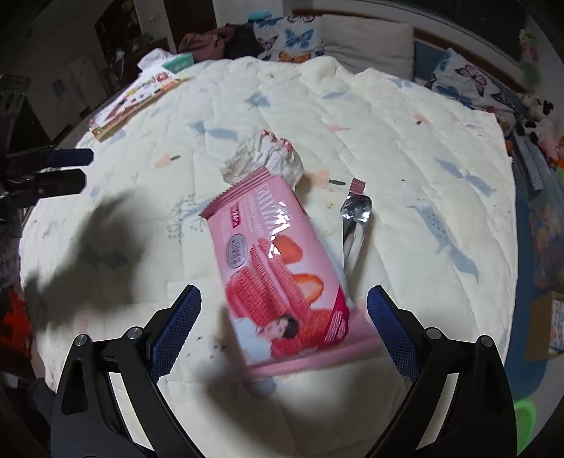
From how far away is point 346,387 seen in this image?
0.332 ft

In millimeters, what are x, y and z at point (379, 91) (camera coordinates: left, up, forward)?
(-153, 216, 273)

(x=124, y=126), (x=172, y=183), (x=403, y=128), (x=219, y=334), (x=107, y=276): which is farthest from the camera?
(x=124, y=126)

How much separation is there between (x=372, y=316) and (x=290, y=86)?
13.24 inches

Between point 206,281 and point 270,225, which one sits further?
point 206,281

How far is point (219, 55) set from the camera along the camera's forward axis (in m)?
1.176

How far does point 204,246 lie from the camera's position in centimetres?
15.9

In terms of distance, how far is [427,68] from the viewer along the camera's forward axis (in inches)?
31.83

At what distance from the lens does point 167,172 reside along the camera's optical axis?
210mm

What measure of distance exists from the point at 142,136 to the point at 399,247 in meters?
0.376

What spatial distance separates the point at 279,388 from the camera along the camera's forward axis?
105 mm

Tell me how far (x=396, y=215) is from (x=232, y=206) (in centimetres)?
12.7

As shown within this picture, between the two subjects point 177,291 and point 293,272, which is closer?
point 293,272

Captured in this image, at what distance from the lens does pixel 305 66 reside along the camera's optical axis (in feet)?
1.116

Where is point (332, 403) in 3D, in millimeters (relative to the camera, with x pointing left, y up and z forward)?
(-29, -106, 97)

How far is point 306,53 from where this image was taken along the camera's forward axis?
108.2 centimetres

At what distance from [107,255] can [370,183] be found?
0.853 ft

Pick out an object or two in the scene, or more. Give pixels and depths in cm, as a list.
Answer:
- small silver foil wrapper [354, 218]: 14.5 cm
